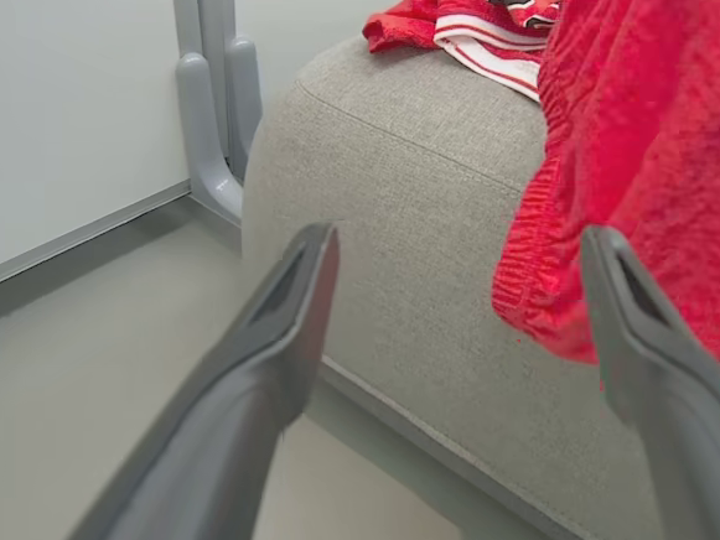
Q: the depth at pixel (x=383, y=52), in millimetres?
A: I'd estimate 480 millimetres.
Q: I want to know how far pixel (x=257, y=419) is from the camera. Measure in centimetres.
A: Pixel (x=257, y=419) sits about 8.2 centimetres away.
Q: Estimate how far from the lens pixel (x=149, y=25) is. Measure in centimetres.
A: The camera is 67.2 centimetres from pixel (x=149, y=25).
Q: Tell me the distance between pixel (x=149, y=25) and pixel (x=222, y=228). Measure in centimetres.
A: Around 28.8 centimetres, point to point.
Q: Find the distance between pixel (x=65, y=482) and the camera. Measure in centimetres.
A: About 58.0 centimetres.
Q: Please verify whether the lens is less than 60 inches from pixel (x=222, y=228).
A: Yep.
